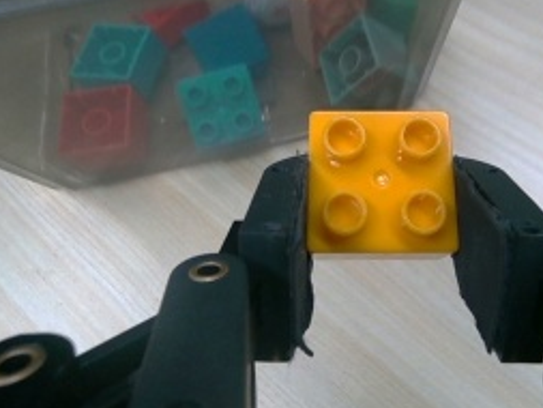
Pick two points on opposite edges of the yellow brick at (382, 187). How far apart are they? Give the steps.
Real size ≈ 3.1 cm
Edge pixels: (382, 112), (382, 252)
Size in pixels = 252 − 112 = 140 px
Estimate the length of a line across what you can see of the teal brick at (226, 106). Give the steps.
Real size ≈ 2.8 cm
Edge pixels: (186, 118), (256, 98)
Size in pixels = √((256 − 186)² + (118 − 98)²) = 73 px
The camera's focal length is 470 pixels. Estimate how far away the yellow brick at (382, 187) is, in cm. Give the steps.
Distance from the camera = focal length × real size / size in pixels = 470 × 3.1 / 140 = 10.4 cm
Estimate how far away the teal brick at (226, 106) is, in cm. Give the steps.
Distance from the camera = focal length × real size / size in pixels = 470 × 2.8 / 73 = 18.0 cm
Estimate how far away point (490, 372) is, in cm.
18.3
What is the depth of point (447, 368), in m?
0.184
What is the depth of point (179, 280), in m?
0.067
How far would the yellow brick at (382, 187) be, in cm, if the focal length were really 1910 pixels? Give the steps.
Distance from the camera = focal length × real size / size in pixels = 1910 × 3.1 / 140 = 42.3 cm
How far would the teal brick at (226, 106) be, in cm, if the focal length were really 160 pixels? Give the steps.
Distance from the camera = focal length × real size / size in pixels = 160 × 2.8 / 73 = 6.1 cm
